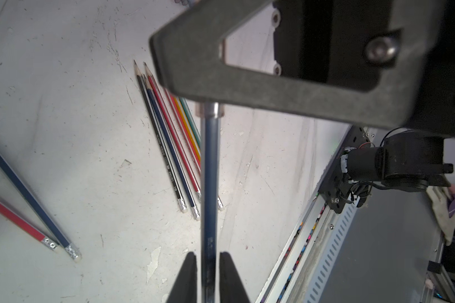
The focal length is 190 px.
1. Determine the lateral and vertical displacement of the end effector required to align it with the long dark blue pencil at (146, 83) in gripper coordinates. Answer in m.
left by 0.080 metres, up by 0.056 metres
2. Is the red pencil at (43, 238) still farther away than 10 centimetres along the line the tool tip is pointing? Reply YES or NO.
NO
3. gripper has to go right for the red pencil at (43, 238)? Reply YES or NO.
NO
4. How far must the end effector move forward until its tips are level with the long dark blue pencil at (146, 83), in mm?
approx. 187 millimetres
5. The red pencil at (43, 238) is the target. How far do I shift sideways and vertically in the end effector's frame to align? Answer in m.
left by 0.163 metres, down by 0.063 metres
